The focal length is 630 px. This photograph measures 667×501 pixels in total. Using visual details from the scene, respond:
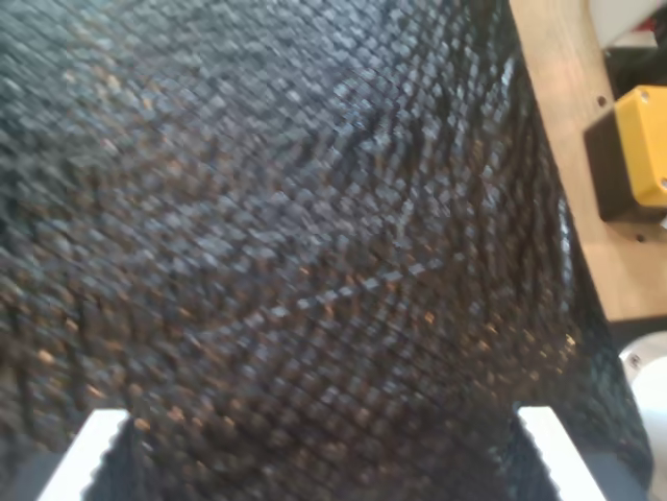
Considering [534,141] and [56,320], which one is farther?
[534,141]

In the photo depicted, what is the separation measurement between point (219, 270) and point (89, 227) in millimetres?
55

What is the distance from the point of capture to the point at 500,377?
280 mm

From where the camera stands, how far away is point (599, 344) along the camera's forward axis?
30.6 cm

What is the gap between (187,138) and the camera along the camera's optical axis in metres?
0.29

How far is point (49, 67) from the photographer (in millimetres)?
284

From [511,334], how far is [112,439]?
211 millimetres

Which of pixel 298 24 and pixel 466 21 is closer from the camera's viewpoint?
pixel 298 24

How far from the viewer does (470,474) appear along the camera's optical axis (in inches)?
10.45

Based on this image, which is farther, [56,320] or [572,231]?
[572,231]

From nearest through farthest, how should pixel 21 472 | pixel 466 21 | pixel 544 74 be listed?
1. pixel 21 472
2. pixel 466 21
3. pixel 544 74

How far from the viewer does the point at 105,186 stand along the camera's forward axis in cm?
27.1

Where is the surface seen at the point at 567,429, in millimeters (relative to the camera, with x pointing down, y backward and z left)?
(76, -282, -102)

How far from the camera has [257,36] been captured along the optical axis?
31.7 centimetres

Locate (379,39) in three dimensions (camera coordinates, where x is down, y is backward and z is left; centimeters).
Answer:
(-11.3, -33.6, -2.4)

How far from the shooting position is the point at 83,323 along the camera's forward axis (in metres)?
0.25

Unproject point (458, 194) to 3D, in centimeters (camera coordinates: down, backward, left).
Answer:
(-3.0, -31.2, -6.0)

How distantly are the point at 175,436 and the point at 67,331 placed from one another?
0.06 metres

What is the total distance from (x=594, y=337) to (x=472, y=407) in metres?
0.08

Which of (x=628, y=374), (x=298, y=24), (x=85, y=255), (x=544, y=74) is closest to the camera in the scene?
(x=85, y=255)

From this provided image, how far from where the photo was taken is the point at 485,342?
28.4 centimetres

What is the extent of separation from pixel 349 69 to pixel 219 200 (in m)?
0.10

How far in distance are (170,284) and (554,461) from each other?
0.614 feet
